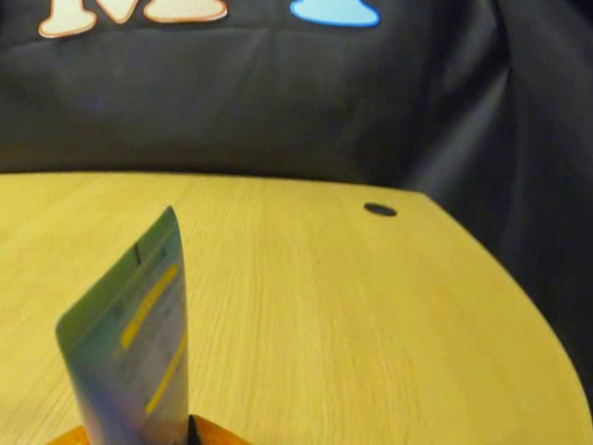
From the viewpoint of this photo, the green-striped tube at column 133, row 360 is 0.073 meters away.
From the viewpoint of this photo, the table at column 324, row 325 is 0.293 meters away.
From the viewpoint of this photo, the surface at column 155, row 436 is 0.080 meters away.
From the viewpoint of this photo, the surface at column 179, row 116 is 0.652 meters away.
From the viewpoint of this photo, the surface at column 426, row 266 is 0.436 meters away.
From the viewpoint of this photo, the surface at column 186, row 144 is 0.679 meters away.
